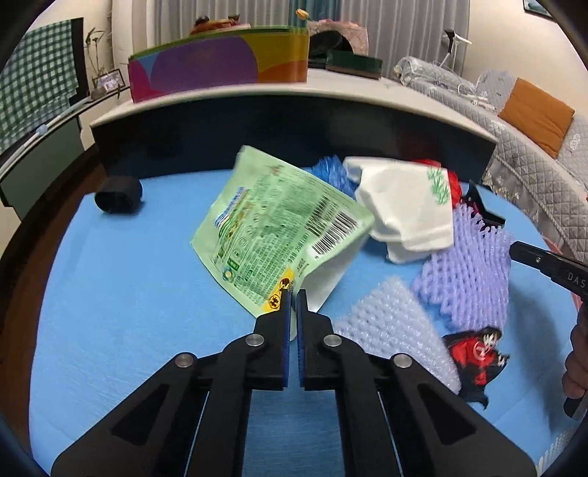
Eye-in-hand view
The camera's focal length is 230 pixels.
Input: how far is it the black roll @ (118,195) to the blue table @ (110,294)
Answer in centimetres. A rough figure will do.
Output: Approx. 11 cm.
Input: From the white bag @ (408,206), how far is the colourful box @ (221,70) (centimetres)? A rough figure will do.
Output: Approx. 25 cm.
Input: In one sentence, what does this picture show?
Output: It shows a black robot gripper at a light green package on a table, with other wrappers and packets nearby and a living space behind.
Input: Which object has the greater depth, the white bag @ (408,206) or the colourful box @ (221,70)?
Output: The colourful box.
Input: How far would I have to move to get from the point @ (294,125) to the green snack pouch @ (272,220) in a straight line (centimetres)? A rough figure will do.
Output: Approx. 15 cm.
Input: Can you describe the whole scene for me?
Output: A black gripper reaches over a table where a light green package, a small black cylinder and a cluster of crumpled wrappers and bubbly-textured packets are laid out. Behind the table is a raised ledge with a pale top and a dark front, holding a colourful box and other things. A sofa with an orange cushion is on the right, and another black gripper comes in from that side.
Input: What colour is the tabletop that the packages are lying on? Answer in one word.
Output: Blue
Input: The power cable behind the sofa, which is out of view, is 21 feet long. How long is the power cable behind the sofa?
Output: 21 feet
